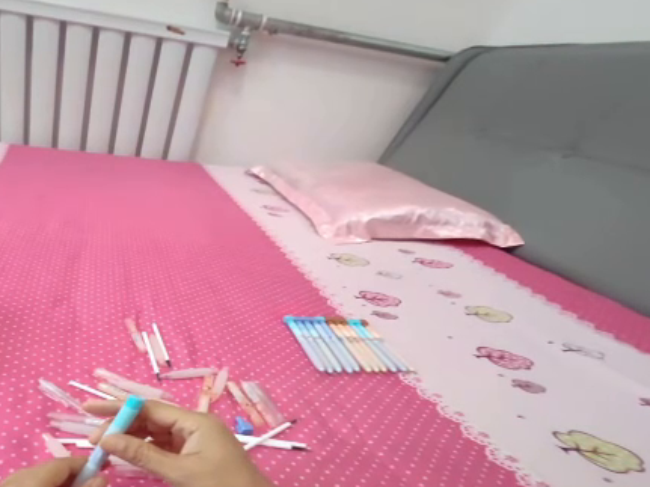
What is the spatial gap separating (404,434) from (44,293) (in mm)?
502

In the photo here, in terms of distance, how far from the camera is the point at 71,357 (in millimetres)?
458

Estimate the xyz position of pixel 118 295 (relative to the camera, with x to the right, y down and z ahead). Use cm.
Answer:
(-28.2, 8.7, 63.6)

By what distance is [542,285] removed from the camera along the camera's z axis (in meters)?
1.228

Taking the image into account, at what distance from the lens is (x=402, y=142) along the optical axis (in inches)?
82.41

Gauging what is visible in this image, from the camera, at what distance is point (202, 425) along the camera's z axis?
259 millimetres

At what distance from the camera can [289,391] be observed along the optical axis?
522 millimetres

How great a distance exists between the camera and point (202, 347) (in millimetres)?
560

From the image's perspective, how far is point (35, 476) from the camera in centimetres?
20.0

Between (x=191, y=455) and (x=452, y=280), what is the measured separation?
3.082ft

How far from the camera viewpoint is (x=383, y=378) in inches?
24.56

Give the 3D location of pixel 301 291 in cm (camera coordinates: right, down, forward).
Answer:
(-3.6, 10.4, 85.2)

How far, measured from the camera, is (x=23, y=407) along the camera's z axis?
0.353 m

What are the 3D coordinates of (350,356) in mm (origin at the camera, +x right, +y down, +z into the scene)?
(39, 192, 648)
